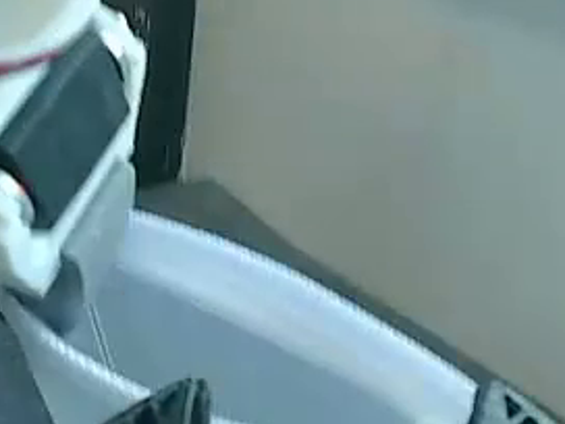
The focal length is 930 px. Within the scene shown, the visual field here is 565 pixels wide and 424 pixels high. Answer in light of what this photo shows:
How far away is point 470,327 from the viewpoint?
56.5cm

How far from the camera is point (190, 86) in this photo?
2.417 ft

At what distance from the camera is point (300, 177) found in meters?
0.66

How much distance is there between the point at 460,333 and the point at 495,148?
4.72 inches

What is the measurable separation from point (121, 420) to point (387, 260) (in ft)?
1.64

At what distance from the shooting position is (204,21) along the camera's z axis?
70.4 centimetres

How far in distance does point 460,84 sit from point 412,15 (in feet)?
0.17

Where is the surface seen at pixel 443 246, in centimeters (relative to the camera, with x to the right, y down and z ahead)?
(9.8, 2.1, 56.8)

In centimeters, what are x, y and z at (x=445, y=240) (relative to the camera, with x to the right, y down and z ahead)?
(9.9, 1.7, 56.6)

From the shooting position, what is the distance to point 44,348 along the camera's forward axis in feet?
0.66

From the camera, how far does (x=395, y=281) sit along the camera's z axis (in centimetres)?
60.4

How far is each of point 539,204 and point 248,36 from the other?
0.26 metres

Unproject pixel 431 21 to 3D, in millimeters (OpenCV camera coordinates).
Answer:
(86, -109, 542)

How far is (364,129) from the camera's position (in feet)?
1.97

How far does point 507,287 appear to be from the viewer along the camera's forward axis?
53.8cm

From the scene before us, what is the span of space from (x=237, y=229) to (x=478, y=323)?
209 mm

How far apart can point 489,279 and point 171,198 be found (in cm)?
28.2

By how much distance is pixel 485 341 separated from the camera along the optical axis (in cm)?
55.9
